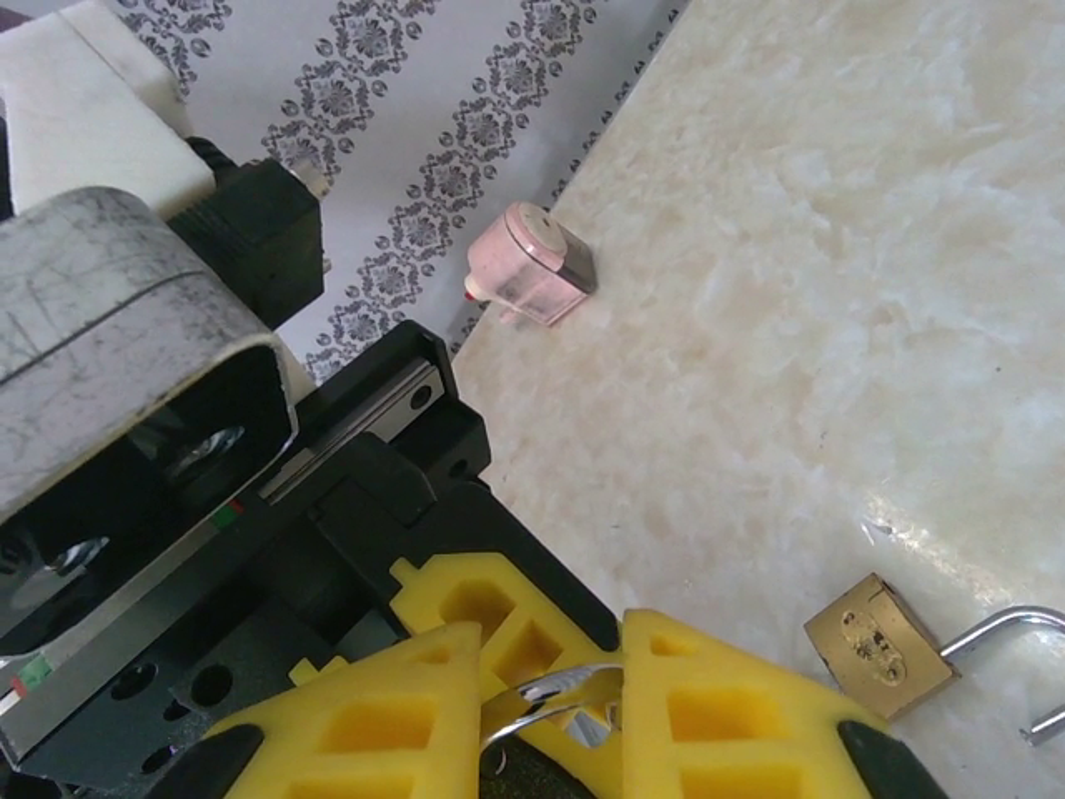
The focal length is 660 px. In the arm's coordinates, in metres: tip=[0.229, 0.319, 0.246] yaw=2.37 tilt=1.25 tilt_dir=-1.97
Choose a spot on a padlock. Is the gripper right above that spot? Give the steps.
Padlock: at (877, 650)
Going straight down, the gripper lands at: (1036, 784)
Offset right in the image: about -0.030 m
Offset up in the image: about 0.047 m
Image right, in the arm's axes = (cos(yaw), sin(yaw)) = (cos(2.37), sin(2.37)) = (-0.717, 0.697)
Image up, in the arm's axes = (-sin(yaw), cos(yaw)) = (-0.697, -0.717)
Move = offset right * image right + offset up * image up = -0.030 * (-0.717, 0.697) + 0.047 * (-0.697, -0.717) = (-0.011, -0.055) m
New position = tip + move = (0.229, 0.319) + (-0.011, -0.055) = (0.218, 0.264) m
Length of the move = sqrt((-0.011)^2 + (-0.055)^2) = 0.056 m
Lined up (within 0.02 m)? 0.056 >= 0.02, so no
